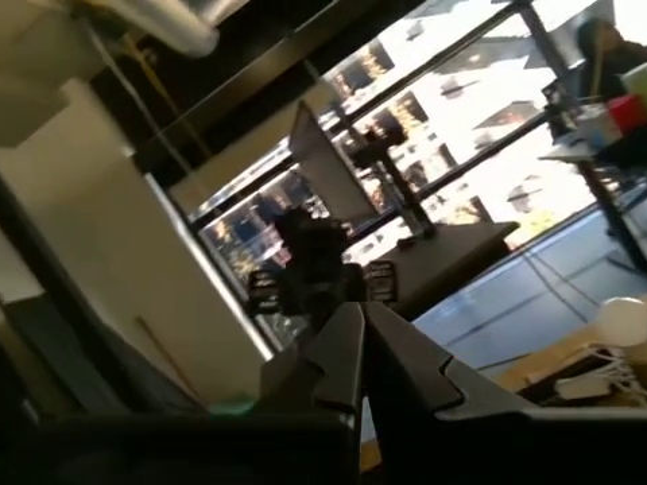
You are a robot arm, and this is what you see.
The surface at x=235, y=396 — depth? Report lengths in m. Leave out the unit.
3.70
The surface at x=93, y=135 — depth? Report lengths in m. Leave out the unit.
3.51
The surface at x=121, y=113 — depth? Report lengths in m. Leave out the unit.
3.53
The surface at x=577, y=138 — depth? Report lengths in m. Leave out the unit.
2.23
